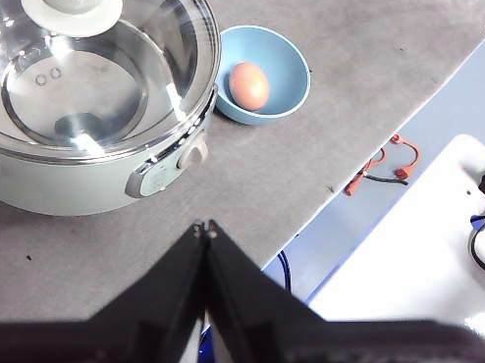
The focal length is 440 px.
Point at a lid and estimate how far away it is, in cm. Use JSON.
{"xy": [50, 85], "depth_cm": 43.4}
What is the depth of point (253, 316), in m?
0.08
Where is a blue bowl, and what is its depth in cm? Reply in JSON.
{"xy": [257, 45], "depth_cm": 51.6}
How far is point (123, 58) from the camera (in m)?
0.46
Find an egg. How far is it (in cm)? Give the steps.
Location: (248, 82)
Edges: (229, 86), (268, 86)
Span in the image = 268 − 229 = 39 px
True span ≈ 4.4 cm
Distance from the camera = focal length × true span ÷ span in the image = 440 × 4.4 ÷ 39 = 49.6 cm
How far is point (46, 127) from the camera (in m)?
0.41
